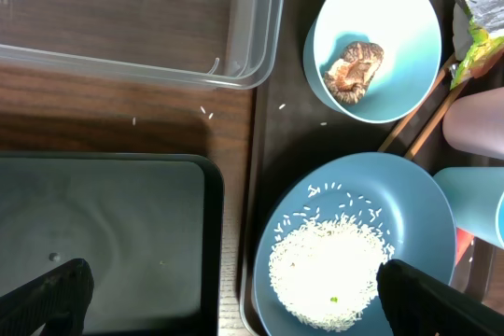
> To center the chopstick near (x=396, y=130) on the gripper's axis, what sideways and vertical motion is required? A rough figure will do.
Right 6 inches, then down 1 inch
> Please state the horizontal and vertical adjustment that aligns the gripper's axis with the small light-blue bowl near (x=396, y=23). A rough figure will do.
Right 6 inches, then up 3 inches
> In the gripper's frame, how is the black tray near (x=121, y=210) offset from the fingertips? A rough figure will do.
Left 4 inches, then down 3 inches, then forward 6 inches
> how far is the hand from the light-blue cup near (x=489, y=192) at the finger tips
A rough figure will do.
Roughly 11 inches
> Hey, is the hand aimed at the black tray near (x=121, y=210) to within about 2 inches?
No
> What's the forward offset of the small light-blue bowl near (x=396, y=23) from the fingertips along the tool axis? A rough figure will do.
Roughly 9 inches
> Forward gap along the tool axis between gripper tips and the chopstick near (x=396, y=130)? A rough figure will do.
Roughly 9 inches
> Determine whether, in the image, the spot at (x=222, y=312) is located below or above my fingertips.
Below
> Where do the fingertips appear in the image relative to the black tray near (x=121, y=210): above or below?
Below
